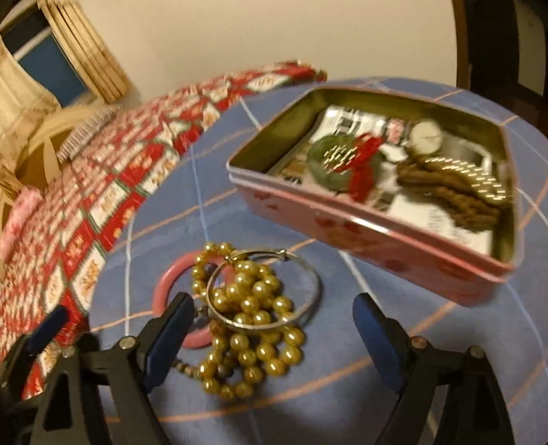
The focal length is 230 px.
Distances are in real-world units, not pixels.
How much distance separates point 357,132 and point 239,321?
0.663ft

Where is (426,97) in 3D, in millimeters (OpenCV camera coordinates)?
(197, -166, 217)

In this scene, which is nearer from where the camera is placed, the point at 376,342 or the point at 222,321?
the point at 376,342

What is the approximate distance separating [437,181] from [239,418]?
19.4 centimetres

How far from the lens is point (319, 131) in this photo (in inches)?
9.05

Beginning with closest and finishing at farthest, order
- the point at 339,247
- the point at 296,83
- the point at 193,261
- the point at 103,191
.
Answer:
the point at 339,247 < the point at 193,261 < the point at 103,191 < the point at 296,83

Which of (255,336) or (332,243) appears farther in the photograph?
(332,243)

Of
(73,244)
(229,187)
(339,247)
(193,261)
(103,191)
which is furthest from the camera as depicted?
(103,191)

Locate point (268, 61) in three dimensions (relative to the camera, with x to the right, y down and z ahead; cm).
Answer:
(-3.3, -109.7, 128.8)

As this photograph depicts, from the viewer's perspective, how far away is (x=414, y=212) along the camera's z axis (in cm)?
14.0

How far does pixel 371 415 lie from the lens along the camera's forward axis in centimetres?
7.8

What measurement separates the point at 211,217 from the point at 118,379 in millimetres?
165

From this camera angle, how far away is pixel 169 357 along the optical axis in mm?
73

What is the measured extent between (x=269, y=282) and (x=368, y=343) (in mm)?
69

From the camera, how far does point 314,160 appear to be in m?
0.184

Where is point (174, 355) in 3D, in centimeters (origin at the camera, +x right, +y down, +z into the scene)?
(-4.2, 5.5, 7.7)

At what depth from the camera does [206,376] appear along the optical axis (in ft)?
0.346

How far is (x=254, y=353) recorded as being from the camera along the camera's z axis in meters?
0.113

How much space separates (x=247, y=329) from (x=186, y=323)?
0.115 feet

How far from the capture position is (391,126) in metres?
0.194

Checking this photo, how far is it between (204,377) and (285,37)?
157.4cm

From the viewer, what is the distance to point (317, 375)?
0.337ft
